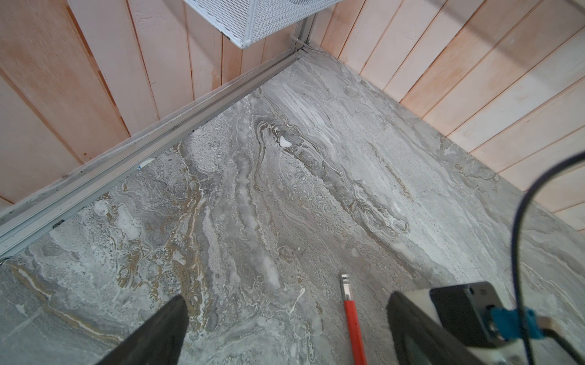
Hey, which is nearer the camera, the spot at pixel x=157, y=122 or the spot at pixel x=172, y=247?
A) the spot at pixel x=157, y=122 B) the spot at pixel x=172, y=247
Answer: B)
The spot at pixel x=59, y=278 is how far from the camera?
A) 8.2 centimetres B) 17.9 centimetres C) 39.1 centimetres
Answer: B)
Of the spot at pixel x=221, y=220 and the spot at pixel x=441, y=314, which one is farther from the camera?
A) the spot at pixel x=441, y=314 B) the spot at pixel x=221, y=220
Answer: B)
